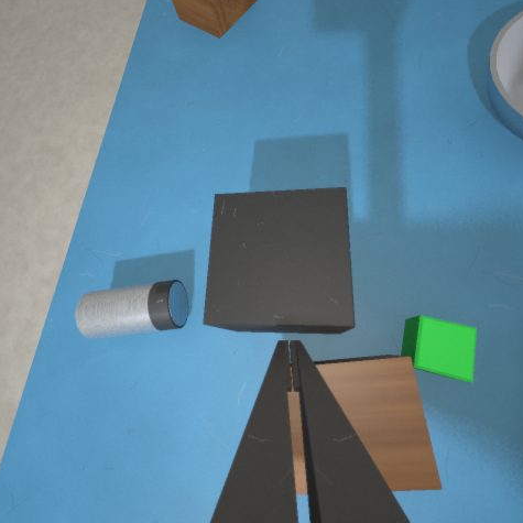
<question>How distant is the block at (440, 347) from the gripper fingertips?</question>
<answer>6cm</answer>
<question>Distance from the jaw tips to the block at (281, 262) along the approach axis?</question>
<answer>1cm</answer>
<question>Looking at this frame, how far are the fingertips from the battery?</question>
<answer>8cm</answer>
